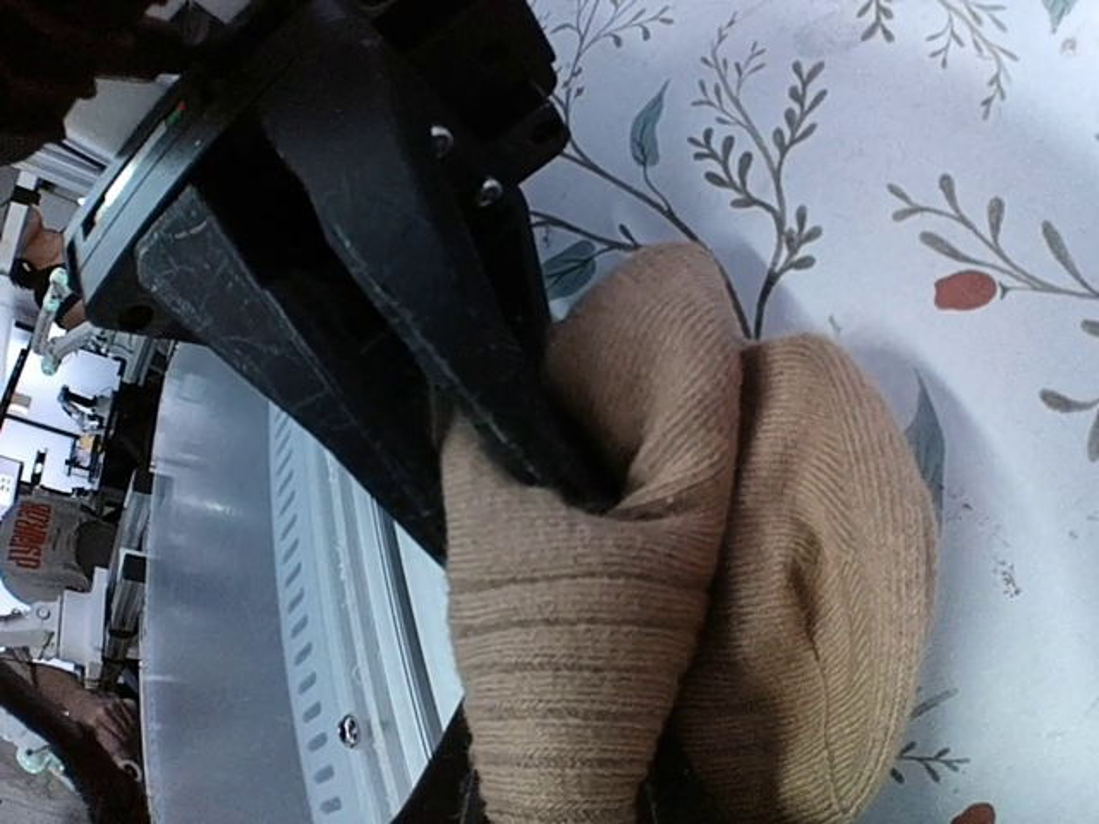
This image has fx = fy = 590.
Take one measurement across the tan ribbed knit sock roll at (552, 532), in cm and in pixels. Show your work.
True size ≈ 3.6 cm
Opposite edges: (449, 529), (720, 539)
Apparent size = √((720 - 449)² + (539 - 529)²) = 271 px
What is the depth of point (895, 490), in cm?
6.3
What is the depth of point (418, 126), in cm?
7.2
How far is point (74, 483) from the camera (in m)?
2.825
